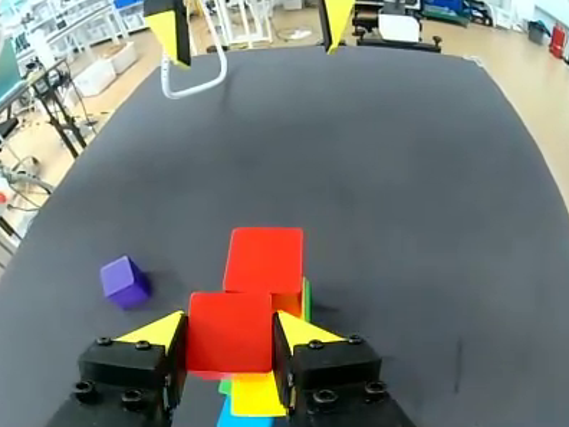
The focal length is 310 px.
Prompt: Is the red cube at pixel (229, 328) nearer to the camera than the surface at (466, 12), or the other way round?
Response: the red cube at pixel (229, 328)

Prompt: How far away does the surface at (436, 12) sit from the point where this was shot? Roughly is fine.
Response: 9 feet

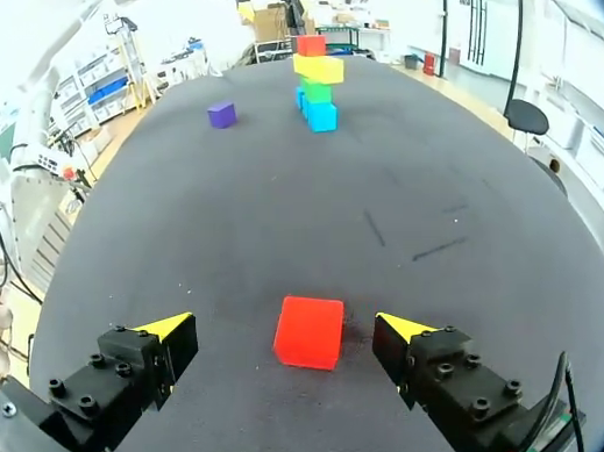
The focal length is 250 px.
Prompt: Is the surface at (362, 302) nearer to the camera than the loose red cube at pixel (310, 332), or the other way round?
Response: the loose red cube at pixel (310, 332)

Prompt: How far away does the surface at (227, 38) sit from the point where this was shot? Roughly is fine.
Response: 10 feet

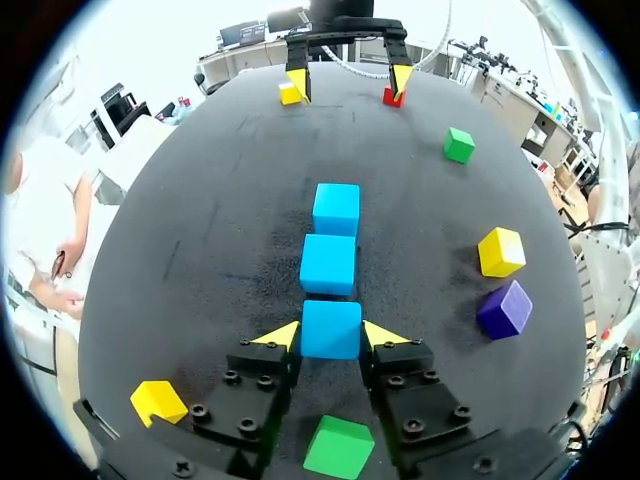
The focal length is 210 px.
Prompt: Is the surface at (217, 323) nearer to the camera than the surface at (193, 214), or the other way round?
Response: the surface at (217, 323)

